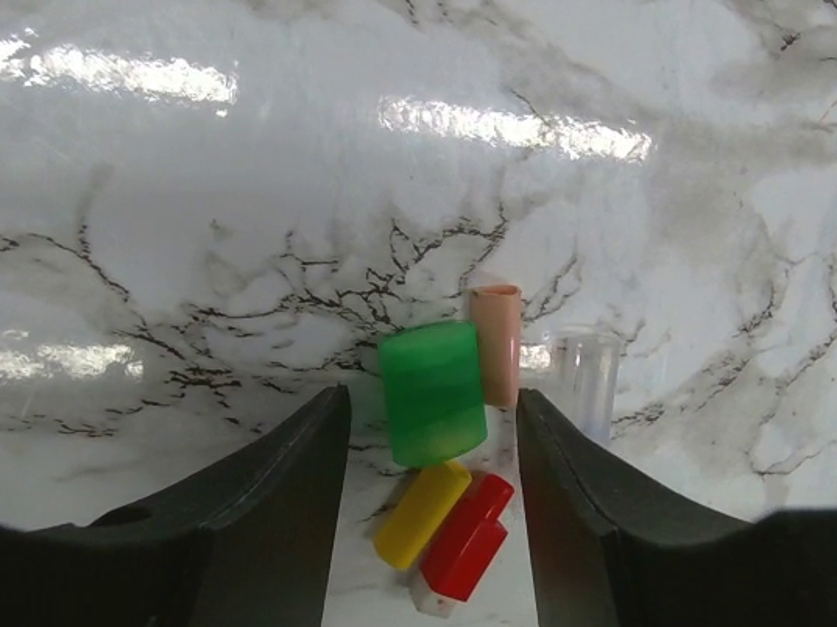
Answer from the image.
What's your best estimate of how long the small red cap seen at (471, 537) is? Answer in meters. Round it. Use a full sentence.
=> The longest side of the small red cap seen at (471, 537) is approximately 0.03m.
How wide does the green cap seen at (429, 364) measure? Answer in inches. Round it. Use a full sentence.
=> From the image, the width of the green cap seen at (429, 364) is estimated at 1in.
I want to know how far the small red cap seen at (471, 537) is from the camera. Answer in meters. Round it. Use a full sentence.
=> Along the camera's viewing axis, the small red cap seen at (471, 537) is 0.16m out.
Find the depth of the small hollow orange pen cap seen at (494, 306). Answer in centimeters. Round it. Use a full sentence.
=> Relative to the camera, the small hollow orange pen cap seen at (494, 306) sits at a depth of 16cm.
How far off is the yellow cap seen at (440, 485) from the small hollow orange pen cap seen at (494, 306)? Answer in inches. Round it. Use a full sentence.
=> The segment joining the small hollow orange pen cap seen at (494, 306) and the yellow cap seen at (440, 485) has a length of 2in.
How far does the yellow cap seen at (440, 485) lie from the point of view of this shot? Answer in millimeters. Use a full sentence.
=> From the lens, the yellow cap seen at (440, 485) is about 159mm away.
